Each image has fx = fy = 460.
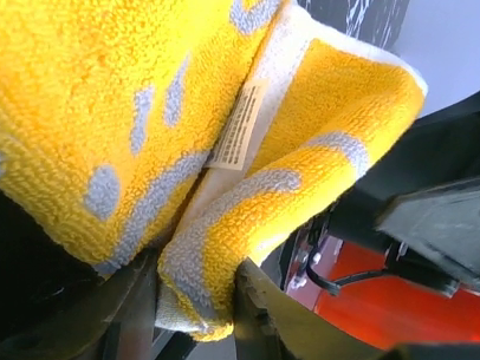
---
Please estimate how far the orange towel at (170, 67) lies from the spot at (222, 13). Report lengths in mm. Around 29 millimeters
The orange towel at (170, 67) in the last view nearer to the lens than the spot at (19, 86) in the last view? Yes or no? No
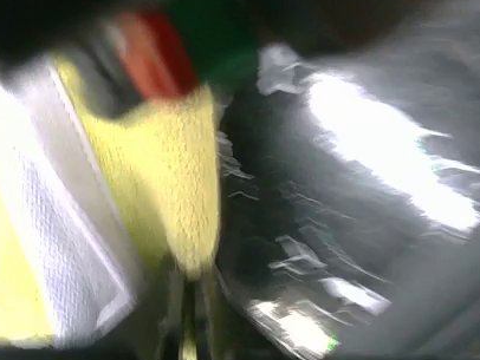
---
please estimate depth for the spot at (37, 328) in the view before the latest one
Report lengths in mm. Around 78 millimeters
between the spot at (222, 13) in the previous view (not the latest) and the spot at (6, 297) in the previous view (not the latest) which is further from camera The spot at (222, 13) in the previous view (not the latest)
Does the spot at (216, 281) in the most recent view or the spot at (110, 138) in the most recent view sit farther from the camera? The spot at (110, 138) in the most recent view
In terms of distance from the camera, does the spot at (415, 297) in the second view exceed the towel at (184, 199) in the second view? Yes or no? Yes
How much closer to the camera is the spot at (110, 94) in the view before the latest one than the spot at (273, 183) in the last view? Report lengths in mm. 56 millimeters
